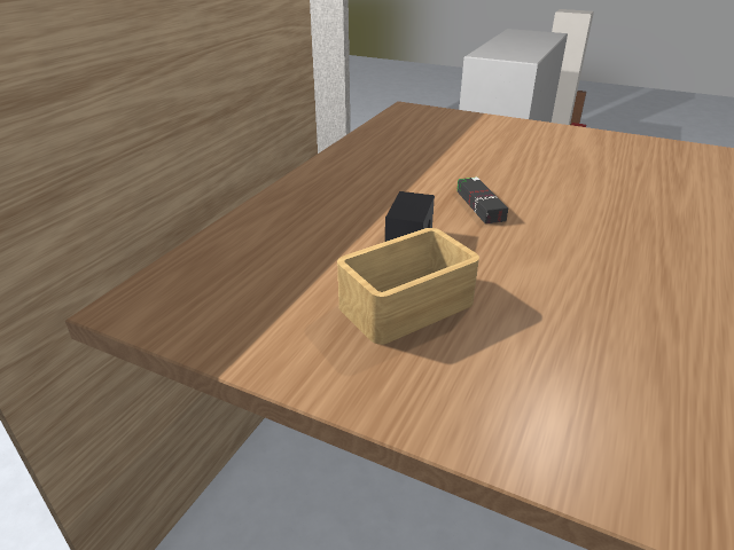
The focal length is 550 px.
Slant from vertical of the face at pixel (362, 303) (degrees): 0
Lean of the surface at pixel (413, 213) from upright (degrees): 90
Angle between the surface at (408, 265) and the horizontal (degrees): 90
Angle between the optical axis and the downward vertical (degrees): 56
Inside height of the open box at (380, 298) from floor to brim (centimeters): 5.4
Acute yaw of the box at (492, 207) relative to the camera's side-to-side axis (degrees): 77
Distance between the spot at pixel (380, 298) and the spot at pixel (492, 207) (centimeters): 31.7
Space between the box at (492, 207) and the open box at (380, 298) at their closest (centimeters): 15.1
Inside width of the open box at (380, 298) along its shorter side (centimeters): 7.2
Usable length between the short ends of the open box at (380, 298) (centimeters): 12.3
